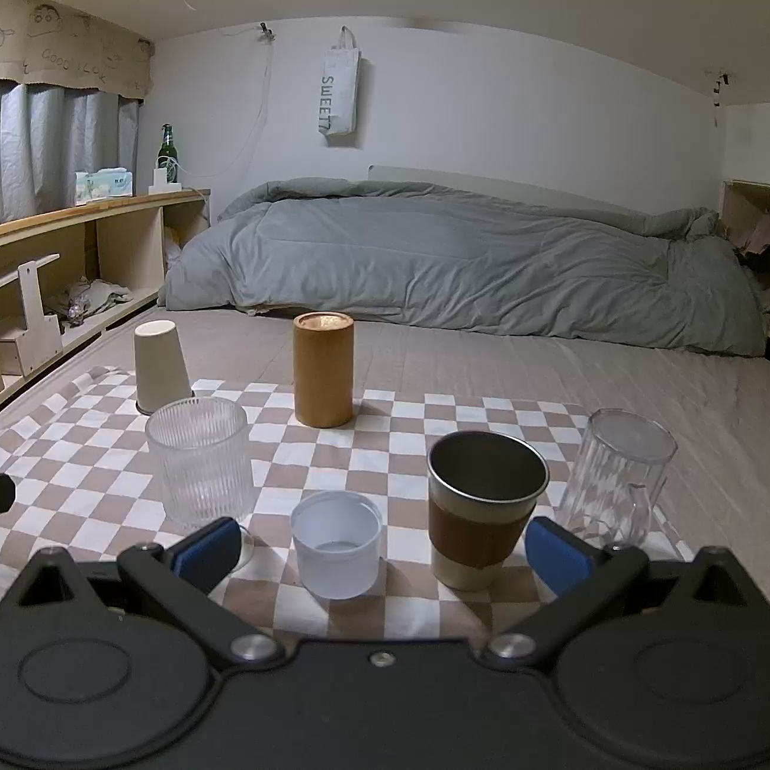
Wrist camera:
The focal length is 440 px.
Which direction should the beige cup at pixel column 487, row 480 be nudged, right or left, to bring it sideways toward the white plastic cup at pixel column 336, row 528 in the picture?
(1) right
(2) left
(2)
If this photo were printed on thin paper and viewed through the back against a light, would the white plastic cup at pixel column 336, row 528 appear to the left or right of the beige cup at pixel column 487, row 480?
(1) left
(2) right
(2)
